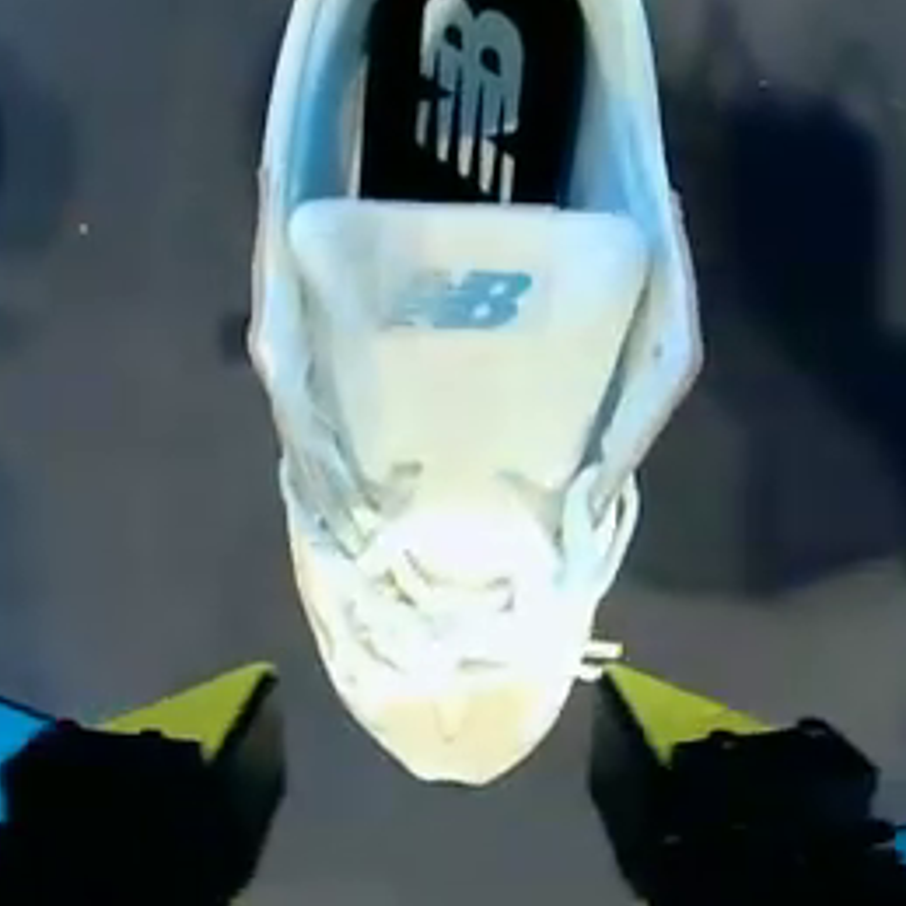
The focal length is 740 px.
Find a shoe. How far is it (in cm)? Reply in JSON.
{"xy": [473, 288], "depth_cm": 13.6}
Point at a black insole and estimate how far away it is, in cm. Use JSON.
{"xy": [473, 75], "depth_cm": 18.9}
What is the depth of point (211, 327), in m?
0.26
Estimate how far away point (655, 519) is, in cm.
26.1
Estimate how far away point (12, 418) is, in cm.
27.4
